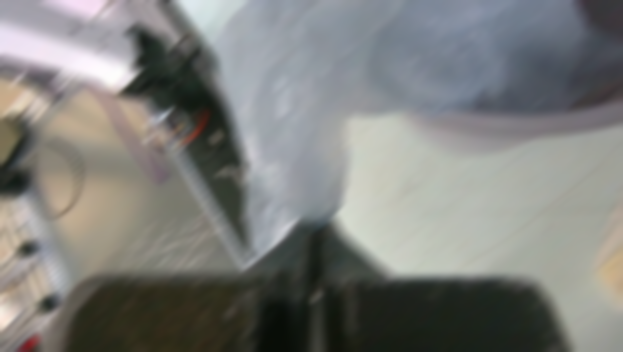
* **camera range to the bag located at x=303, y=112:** 123 mm.
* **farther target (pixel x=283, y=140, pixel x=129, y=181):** Pixel x=129, y=181.
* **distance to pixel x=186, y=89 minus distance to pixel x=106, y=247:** -105 mm.
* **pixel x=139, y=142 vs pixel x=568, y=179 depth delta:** 230 mm.
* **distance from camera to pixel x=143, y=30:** 428 mm.
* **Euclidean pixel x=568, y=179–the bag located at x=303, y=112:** 375 mm.
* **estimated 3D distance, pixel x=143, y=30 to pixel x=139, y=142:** 226 mm.
